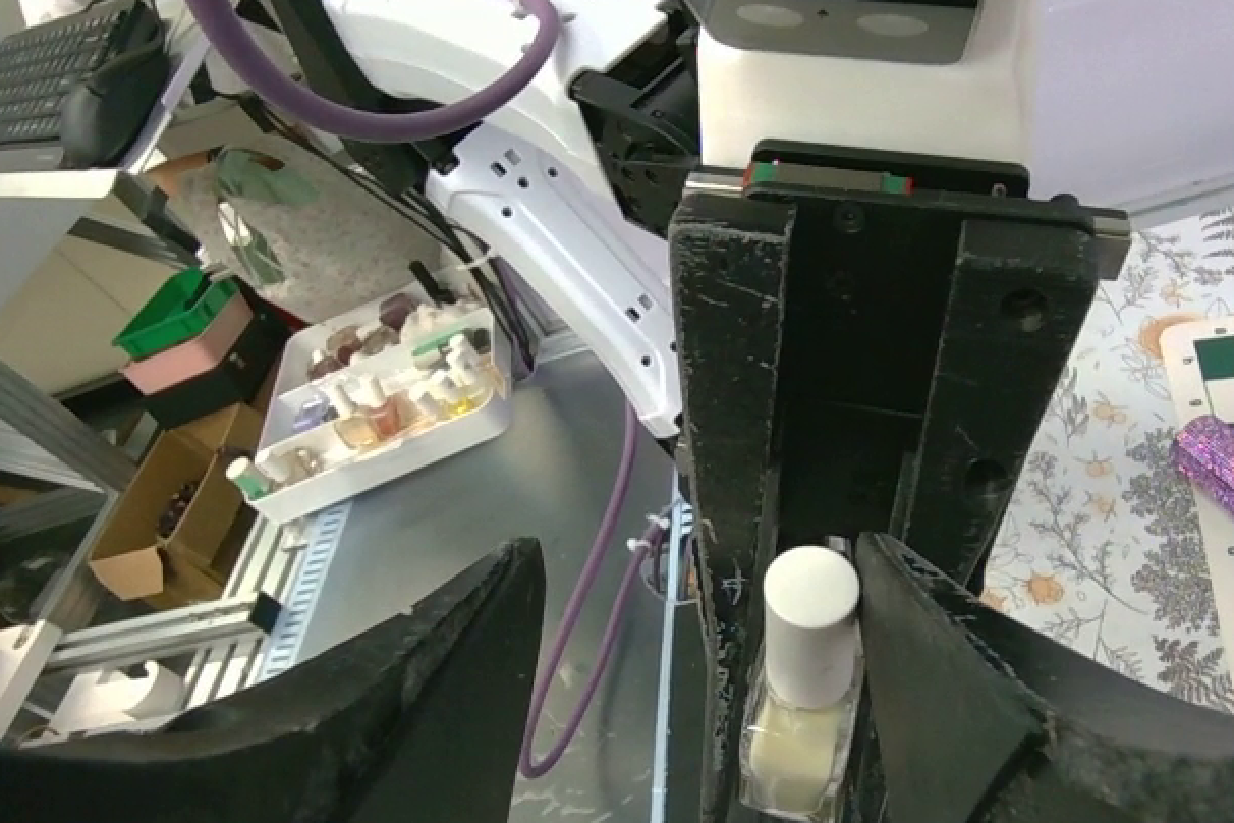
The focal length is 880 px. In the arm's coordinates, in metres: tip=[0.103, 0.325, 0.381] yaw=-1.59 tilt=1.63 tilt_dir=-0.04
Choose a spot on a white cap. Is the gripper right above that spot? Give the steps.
White cap: pixel (811, 587)
Going straight down, the gripper lands at: (754, 629)
Error right in the picture ≈ 0.016 m
Error up in the picture ≈ -0.008 m, after correcting for the viewing angle (in raw pixels, the point is above the landing spot)
Picture right, in the arm's axes = (cos(yaw), sin(yaw)) = (cos(-1.59), sin(-1.59)) = (-0.019, -1.000)
Picture up, in the arm's axes = (-sin(yaw), cos(yaw)) = (1.000, -0.019)
Move = error right · picture right + error up · picture up = 0.016 · (-0.019, -1.000) + (-0.008) · (1.000, -0.019) = (-0.008, -0.016) m
Target = tip + move = (0.103, 0.325) + (-0.008, -0.016) = (0.095, 0.309) m
Length of the move = √((-0.008)² + (-0.016)²) = 0.018 m
Lined up (within 0.02 m)? 0.018 < 0.02, so yes
